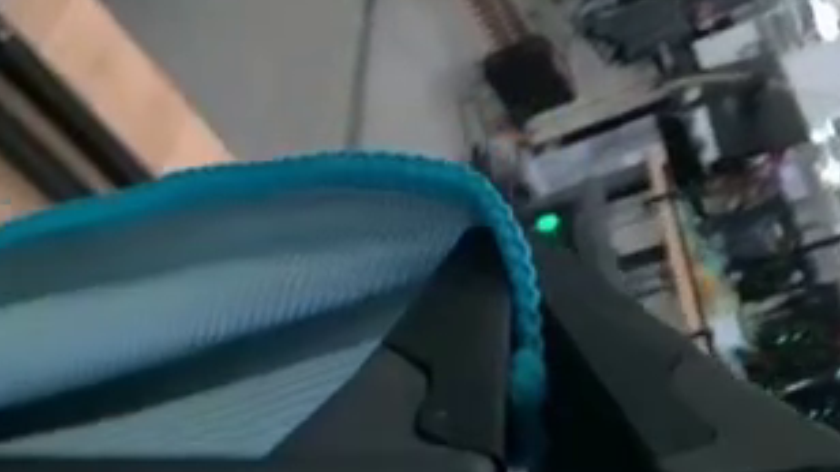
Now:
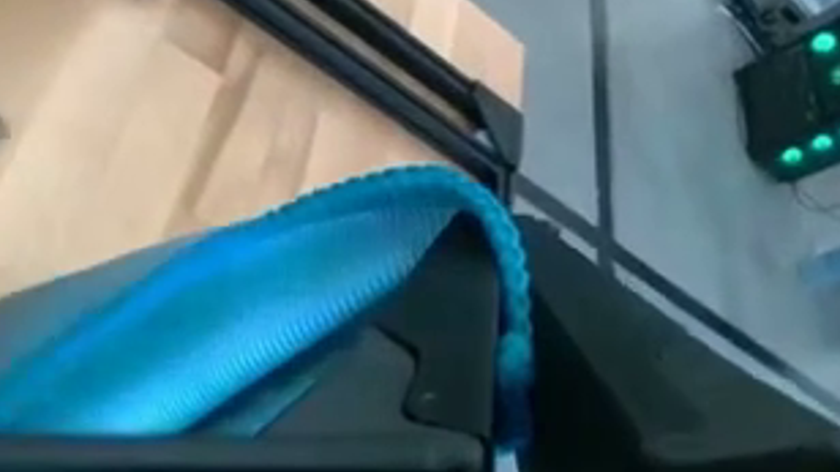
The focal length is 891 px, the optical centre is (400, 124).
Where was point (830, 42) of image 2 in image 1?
[552, 223]
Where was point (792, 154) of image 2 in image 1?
hidden
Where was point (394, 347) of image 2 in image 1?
on the gripper
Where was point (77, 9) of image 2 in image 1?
out of view
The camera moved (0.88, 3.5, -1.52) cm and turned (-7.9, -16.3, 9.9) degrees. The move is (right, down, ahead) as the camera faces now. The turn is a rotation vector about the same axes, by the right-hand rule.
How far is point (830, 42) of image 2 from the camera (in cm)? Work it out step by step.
In image 1: (552, 223)
Lens distortion: small
Corrected for the turn = (552, 223) rotated by (7.9, 16.3, -9.9) degrees = (838, 50)
Parallax in x = 838 − 830 = 8 px, too small to triangulate
Estimated depth ≈ 336.7 cm
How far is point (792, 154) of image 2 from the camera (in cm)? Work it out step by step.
In image 1: hidden, so can't triangulate
Estimated depth ≈ 329.8 cm
